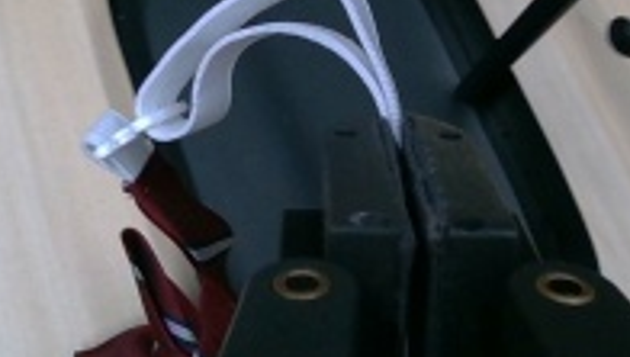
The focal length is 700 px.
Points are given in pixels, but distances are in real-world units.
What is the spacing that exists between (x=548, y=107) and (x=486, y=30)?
55 millimetres

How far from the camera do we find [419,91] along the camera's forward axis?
0.327m

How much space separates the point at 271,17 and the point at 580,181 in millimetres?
166

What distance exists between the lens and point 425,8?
1.107ft

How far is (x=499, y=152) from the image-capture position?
32.4cm

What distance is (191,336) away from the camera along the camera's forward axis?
283 mm

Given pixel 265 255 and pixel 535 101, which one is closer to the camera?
pixel 265 255

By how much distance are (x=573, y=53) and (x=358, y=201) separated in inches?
11.81

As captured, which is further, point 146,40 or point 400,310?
point 146,40

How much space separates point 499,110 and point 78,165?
18.9 centimetres

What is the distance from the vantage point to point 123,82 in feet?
1.023

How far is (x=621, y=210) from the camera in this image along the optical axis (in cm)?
33.0

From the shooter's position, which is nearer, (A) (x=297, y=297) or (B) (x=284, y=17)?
(A) (x=297, y=297)

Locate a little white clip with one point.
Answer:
(117,136)

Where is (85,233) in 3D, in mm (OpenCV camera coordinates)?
(-95, 22, 295)

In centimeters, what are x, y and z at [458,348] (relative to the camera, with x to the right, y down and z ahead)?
(1.6, 1.8, 7.8)

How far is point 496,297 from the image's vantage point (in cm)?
7.6

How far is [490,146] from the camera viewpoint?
32.5 centimetres
